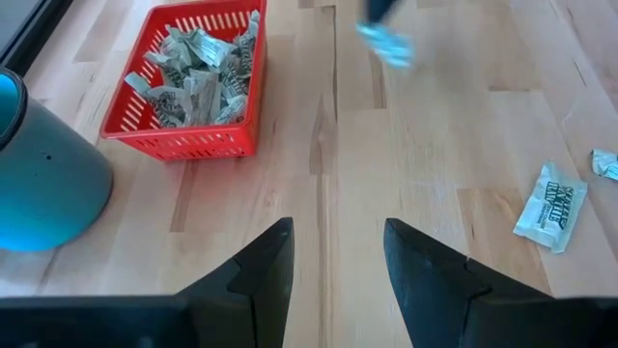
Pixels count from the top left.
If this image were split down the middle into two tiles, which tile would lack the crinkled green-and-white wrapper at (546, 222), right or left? Left
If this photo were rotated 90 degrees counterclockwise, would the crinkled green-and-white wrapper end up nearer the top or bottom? Top
